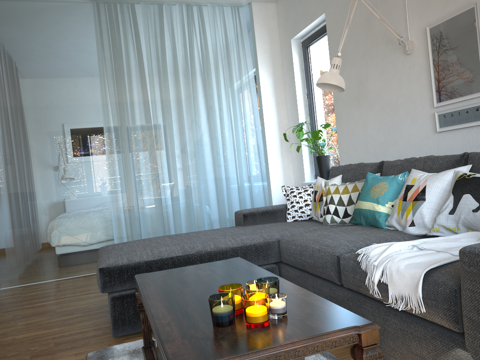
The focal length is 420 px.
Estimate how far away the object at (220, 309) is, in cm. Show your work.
Edge pixels: (222, 292), (222, 326)
Actual size ≈ 10.1 cm
Apparent size = 326 - 292 = 34 px
Distance from the camera = focal length · actual size / apparent size = 420 · 10.1 / 34 = 124.8 cm
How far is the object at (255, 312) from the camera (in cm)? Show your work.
Edge pixels: (255, 292), (255, 328)
Actual size ≈ 10.4 cm
Apparent size = 328 - 292 = 36 px
Distance from the camera = focal length · actual size / apparent size = 420 · 10.4 / 36 = 121.3 cm
